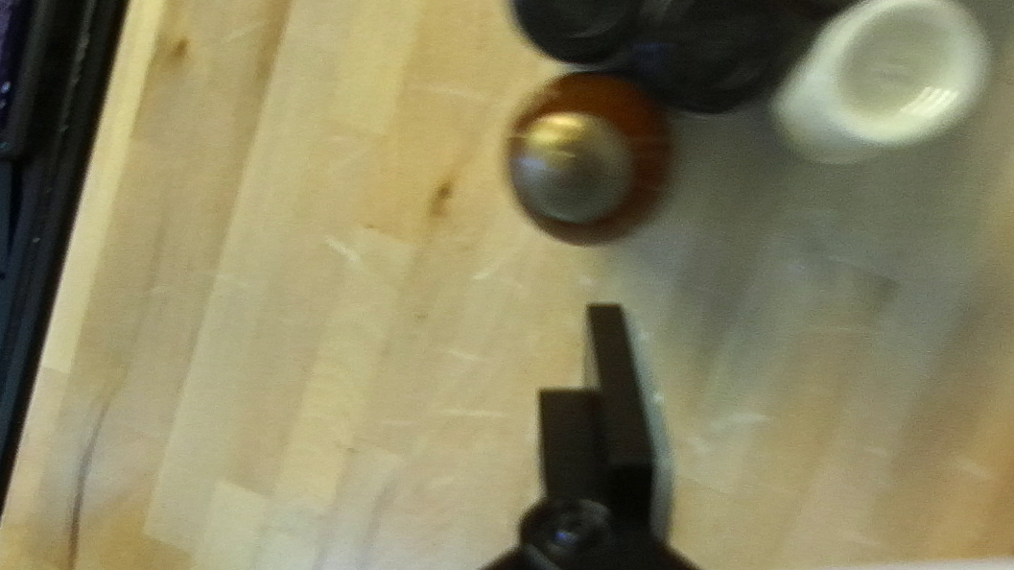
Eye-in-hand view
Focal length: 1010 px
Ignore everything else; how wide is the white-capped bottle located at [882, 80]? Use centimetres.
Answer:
4.2 centimetres
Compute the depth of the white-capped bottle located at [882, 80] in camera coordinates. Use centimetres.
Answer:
28.2 centimetres
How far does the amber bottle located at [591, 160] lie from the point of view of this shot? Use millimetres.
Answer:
277 millimetres
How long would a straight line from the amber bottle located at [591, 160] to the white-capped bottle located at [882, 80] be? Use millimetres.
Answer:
85 millimetres
